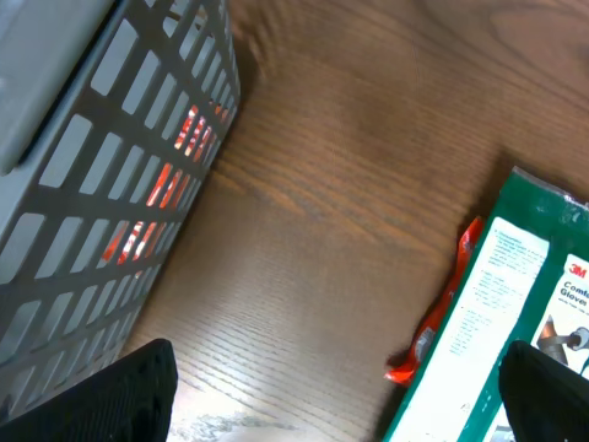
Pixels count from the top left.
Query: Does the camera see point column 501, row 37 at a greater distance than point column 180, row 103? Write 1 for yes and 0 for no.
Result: 1
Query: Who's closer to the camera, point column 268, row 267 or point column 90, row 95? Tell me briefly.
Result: Point column 90, row 95.
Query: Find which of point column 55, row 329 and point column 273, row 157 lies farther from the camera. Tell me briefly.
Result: Point column 273, row 157, I'd say.
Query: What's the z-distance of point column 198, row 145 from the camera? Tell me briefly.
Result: 273 mm, roughly.
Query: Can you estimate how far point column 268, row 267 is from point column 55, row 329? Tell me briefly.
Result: Estimated: 195 mm.
